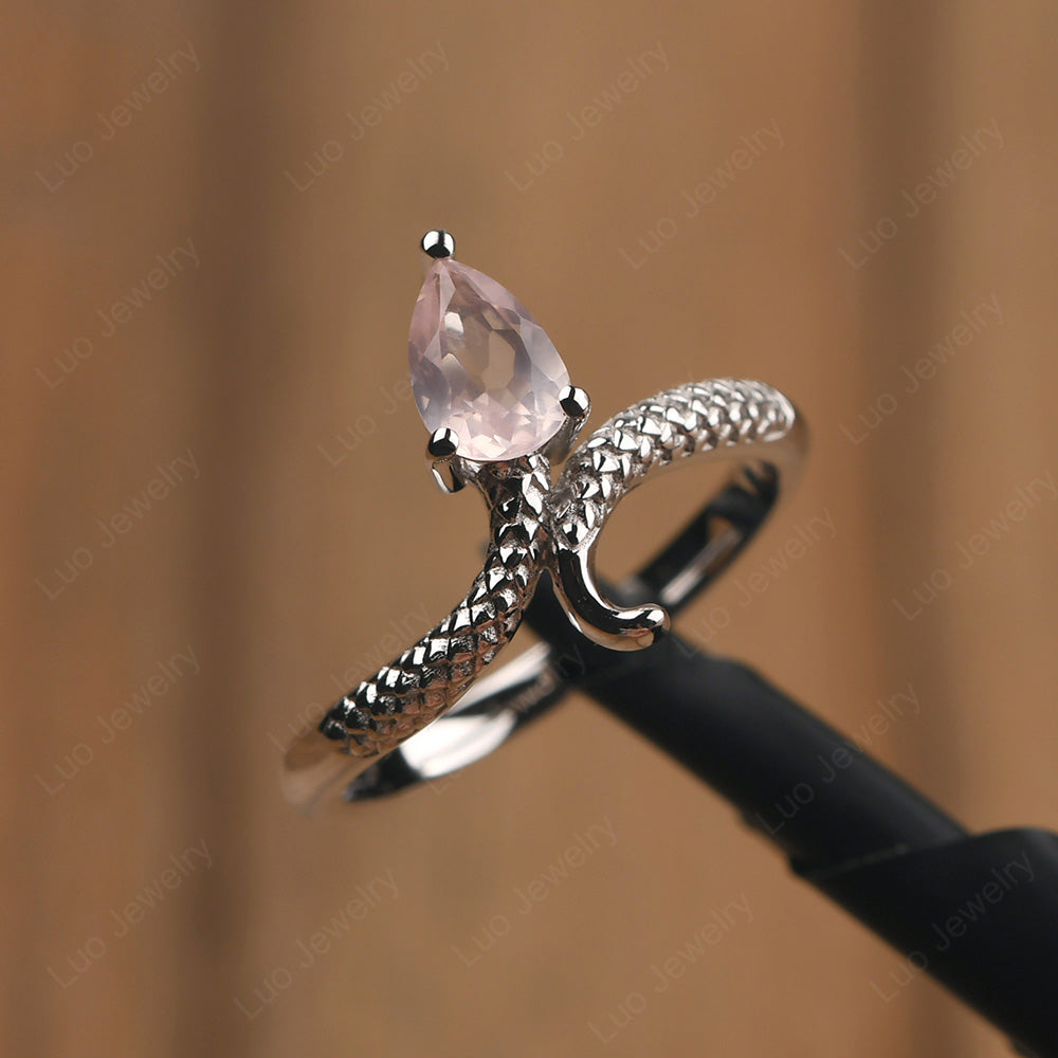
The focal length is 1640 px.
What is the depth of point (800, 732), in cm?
6.0
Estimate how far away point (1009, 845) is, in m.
0.056
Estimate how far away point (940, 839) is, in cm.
5.8
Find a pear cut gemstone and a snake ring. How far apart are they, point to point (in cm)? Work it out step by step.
Pear cut gemstone: pixel (484, 365), depth: about 5.7 cm
Snake ring: pixel (533, 527), depth: about 5.7 cm
Offset in the image plane: about 0.6 cm
Depth offset = 5.7 - 5.7 = 0.0 cm
Straight-line distance = sqrt(offset in the image plane^2 + depth offset^2) = sqrt(0.6^2 + 0.0^2) = 0.6 cm
